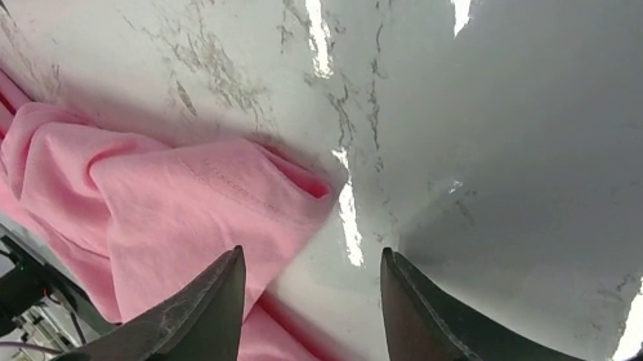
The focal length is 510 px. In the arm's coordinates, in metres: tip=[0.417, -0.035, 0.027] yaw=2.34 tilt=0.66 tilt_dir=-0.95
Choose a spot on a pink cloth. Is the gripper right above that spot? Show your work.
Pink cloth: at (137, 212)
Going straight down, the gripper lands at: (347, 225)
Offset right in the image ≈ -0.084 m
Offset up in the image ≈ -0.027 m (measured parallel to the ground, though from here the point appears above the landing spot)
Image right, in the arm's axes = (cos(yaw), sin(yaw)) = (cos(2.34), sin(2.34)) = (-0.696, 0.718)
Image up, in the arm's axes = (-sin(yaw), cos(yaw)) = (-0.718, -0.696)
Move = offset right × image right + offset up × image up = -0.084 × (-0.696, 0.718) + (-0.027) × (-0.718, -0.696) = (0.078, -0.042) m
Target = tip + move = (0.417, -0.035) + (0.078, -0.042) = (0.495, -0.077) m
Length of the move = √(0.078² + (-0.042)²) = 0.089 m
Lined up (within 0.02 m)? 0.089 ≥ 0.02, so no
